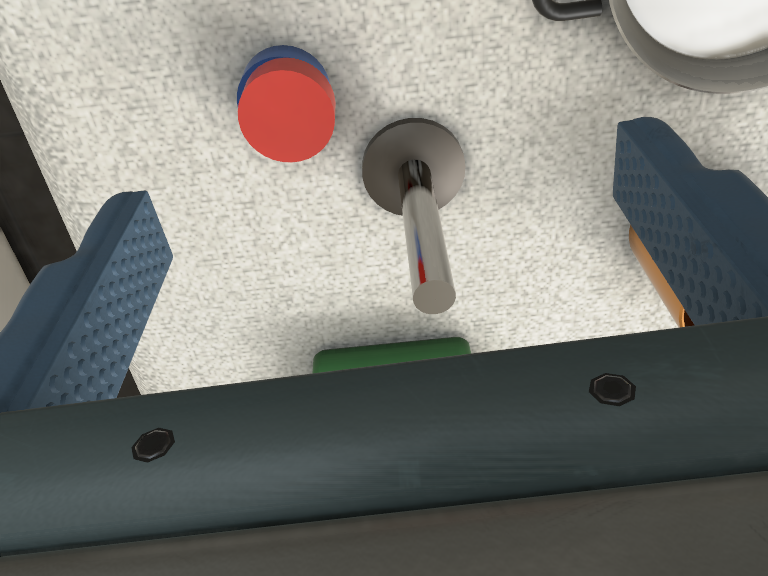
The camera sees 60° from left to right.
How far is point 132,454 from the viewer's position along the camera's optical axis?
2.88 inches

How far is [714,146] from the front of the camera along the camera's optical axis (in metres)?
0.456

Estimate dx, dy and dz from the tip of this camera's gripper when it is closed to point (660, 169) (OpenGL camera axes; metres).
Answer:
(0.055, 0.000, 0.030)

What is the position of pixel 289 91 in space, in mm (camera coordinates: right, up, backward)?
(-54, 111, -377)

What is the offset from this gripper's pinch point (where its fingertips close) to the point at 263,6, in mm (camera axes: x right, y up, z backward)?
(-71, 142, -229)

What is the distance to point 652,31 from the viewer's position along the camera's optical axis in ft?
1.323

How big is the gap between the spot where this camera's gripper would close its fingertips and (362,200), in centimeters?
31.1

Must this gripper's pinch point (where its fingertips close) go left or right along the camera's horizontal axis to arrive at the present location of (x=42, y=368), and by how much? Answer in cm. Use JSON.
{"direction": "left", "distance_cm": 5.6}

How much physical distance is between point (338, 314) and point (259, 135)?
181mm

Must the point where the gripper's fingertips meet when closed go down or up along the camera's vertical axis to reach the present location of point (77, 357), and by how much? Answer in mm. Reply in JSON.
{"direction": "down", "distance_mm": 36}

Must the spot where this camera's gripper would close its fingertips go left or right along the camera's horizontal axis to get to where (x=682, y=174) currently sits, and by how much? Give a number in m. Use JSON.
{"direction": "right", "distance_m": 0.058}

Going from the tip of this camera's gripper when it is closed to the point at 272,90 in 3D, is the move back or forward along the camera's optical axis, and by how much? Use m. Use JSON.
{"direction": "forward", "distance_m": 0.214}

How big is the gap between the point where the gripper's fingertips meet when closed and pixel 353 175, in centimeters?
30.2

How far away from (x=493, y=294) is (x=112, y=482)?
1.539ft

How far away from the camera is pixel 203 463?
0.071 metres

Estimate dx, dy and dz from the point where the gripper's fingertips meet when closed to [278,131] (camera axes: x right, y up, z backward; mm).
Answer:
(-62, 69, -229)

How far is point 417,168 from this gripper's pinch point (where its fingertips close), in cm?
27.4

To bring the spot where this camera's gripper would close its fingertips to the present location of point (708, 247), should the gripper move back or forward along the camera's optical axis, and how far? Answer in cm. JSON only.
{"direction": "back", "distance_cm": 5.0}

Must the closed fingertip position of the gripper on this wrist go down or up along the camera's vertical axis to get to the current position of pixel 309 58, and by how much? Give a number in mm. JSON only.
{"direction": "up", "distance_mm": 115}

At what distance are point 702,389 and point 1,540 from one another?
0.239ft
